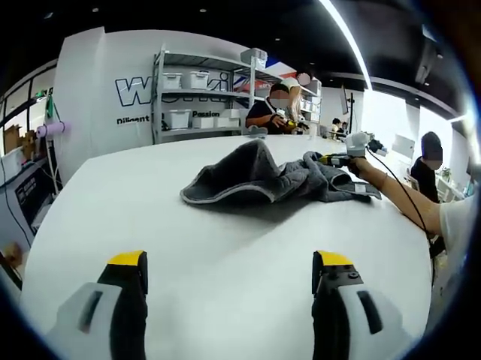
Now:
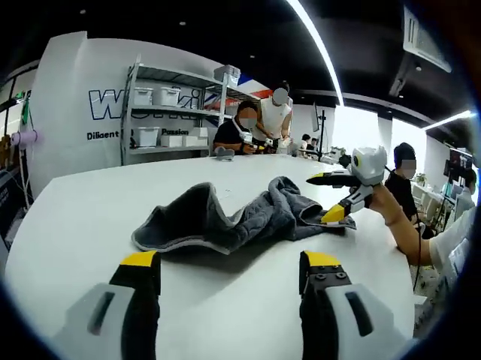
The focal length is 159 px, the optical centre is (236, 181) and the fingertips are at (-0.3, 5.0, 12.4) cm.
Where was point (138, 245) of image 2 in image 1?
[187, 200]
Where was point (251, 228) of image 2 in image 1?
[292, 179]
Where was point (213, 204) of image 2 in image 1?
[263, 152]
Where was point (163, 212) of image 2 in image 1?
[210, 171]
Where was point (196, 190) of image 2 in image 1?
[245, 146]
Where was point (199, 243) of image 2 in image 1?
[249, 187]
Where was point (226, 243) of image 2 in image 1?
[272, 188]
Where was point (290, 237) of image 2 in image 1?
[323, 198]
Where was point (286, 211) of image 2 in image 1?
[320, 174]
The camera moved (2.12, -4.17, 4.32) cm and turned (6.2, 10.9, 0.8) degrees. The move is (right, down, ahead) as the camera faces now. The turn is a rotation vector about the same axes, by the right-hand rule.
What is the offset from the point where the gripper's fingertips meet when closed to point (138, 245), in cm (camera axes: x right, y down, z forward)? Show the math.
In image 1: (187, 200)
Lens distortion: too large to triangulate
Depth ≈ 21.4 cm
Right of the camera ≈ -16.5 cm
Down from the camera ≈ 10.8 cm
From the fingertips = (right, down, depth) - fingertips = (-16.5, 10.8, 21.4) - (-0.3, 5.0, 12.4) = (-16.2, 5.8, 9.0) cm
Between the fingers? no
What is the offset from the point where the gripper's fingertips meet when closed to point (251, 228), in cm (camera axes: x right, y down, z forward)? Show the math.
In image 1: (292, 179)
Lens distortion: small
Corrected for the turn = (292, 179) rotated by (-6.2, -10.9, -0.8) degrees = (260, 195)
Shift in y = 195 - 228 = -33 px
Pixels from centre = 195 - 181 = 14 px
Depth = (focal length · move down - pixels from centre · move ahead) / shift = (159 · (-4.17) - 14 · 4.32) / (-33) = (-663.03 - 60.48) / (-33) = -723.51 / (-33) = 21.9 cm
Right of the camera ≈ 2.1 cm
Down from the camera ≈ 6.7 cm
From the fingertips = (right, down, depth) - fingertips = (2.1, 6.7, 21.9) - (-0.3, 5.0, 12.4) = (2.4, 1.7, 9.5) cm
Between the fingers? no
